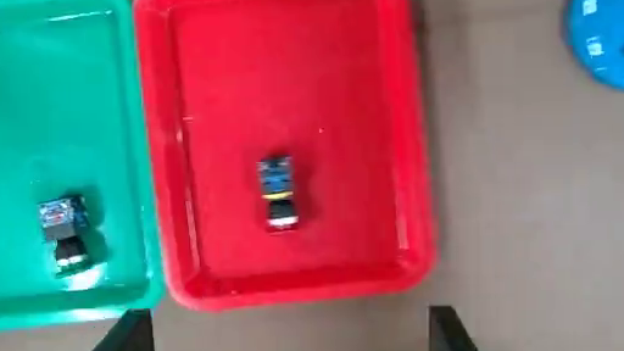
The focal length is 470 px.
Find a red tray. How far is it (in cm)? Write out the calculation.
Location: (285, 56)
Opposite edges: (150, 146), (420, 115)
Size in the image = sqrt((420 - 150)**2 + (146 - 115)**2) = 272 px
Actual size ~ 26.2 cm
Distance = focal length * actual size / size in the image = 470 * 26.2 / 272 = 45.3 cm
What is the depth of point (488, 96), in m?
0.48
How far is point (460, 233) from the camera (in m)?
0.48
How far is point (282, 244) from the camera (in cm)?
48.4
